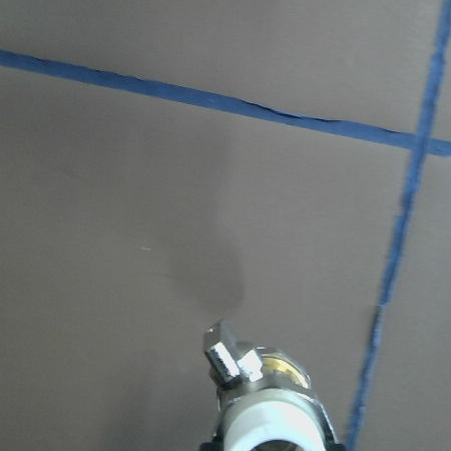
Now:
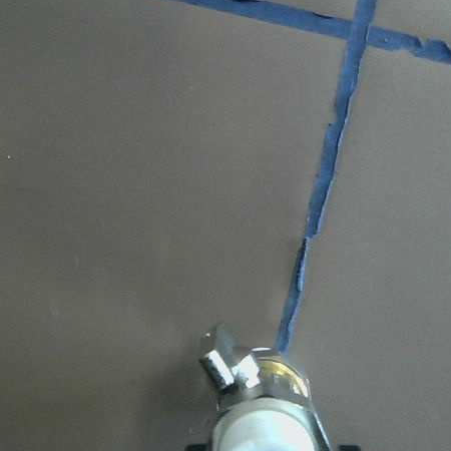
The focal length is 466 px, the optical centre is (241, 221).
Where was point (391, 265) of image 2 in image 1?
[446, 323]
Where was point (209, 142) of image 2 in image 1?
[303, 232]
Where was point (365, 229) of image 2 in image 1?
[426, 296]
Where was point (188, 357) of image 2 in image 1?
hidden
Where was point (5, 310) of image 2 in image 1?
[147, 367]
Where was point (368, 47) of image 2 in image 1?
[426, 154]
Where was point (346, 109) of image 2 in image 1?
[409, 204]
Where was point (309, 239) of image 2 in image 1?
[381, 306]
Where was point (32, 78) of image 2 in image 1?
[162, 185]
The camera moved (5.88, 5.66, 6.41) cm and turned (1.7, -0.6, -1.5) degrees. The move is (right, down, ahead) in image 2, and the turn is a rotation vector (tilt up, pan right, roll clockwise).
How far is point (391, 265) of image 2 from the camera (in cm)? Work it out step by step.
Same point in image 1: (446, 323)
Lens distortion: small
With the camera's turn undone = (446, 323) rotated by (-1.7, 0.6, 1.5) degrees = (450, 344)
Shift in y = 344 − 265 = 79 px
Pixels from centre = 344 − 221 = 123 px
Depth = (focal length × move down − pixels from centre × move ahead) ÷ shift = (466 × 5.66 − 123 × 6.41) ÷ 79 = (2637.56 − 788.43) ÷ 79 = 1849.13 ÷ 79 = 23.4 cm
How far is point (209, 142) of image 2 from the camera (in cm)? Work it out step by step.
Same point in image 1: (303, 232)
Lens distortion: small
With the camera's turn undone = (303, 232) rotated by (-1.7, 0.6, 1.5) degrees = (308, 248)
Shift in y = 248 − 142 = 106 px
Pixels from centre = 248 − 221 = 27 px
Depth = (focal length × move down − pixels from centre × move ahead) ÷ shift = (466 × 5.66 − 27 × 6.41) ÷ 106 = (2637.56 − 173.07) ÷ 106 = 2464.49 ÷ 106 = 23.2 cm
